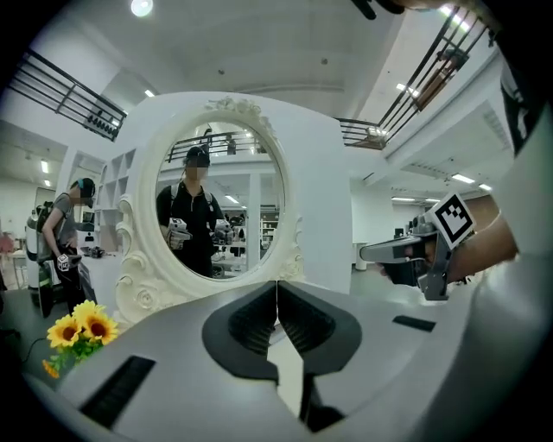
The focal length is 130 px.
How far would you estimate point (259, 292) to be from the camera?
0.289 ft

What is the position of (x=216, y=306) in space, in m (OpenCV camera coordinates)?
(-0.036, 0.053, 0.066)

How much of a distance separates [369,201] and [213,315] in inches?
179.00

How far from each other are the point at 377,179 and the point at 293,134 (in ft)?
11.80

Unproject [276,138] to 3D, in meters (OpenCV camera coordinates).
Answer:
(-0.001, -0.338, 0.494)

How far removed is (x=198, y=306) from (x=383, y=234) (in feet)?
15.45

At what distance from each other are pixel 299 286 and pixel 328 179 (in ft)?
2.97

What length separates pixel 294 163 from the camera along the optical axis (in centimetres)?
86.9

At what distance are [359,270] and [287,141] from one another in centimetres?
381.8

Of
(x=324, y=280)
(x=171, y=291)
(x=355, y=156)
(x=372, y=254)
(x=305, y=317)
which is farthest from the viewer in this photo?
(x=355, y=156)

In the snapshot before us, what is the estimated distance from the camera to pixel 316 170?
2.843ft

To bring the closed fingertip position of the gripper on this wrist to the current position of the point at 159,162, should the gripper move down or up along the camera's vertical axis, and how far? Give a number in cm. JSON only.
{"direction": "up", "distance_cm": 19.2}

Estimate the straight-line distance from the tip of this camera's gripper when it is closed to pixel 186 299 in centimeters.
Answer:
32.7

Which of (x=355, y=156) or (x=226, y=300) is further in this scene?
(x=355, y=156)

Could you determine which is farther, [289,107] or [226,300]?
[289,107]

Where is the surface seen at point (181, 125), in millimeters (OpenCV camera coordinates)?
(-261, -257, 264)

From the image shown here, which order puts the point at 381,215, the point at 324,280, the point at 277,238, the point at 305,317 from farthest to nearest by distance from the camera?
the point at 381,215
the point at 324,280
the point at 277,238
the point at 305,317

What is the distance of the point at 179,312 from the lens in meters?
0.05

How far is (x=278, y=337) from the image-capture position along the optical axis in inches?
13.25

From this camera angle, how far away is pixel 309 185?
85.7 cm

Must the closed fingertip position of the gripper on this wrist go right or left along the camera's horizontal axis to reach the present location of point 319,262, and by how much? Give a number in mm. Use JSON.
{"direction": "right", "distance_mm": 277}

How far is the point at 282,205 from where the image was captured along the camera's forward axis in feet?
1.85

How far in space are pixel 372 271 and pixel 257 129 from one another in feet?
13.92

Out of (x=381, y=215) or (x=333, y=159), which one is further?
(x=381, y=215)

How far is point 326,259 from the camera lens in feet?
2.69

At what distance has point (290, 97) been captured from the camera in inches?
143.50

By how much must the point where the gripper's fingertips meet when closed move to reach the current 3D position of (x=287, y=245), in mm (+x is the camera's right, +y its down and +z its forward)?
(36, 51, 402)
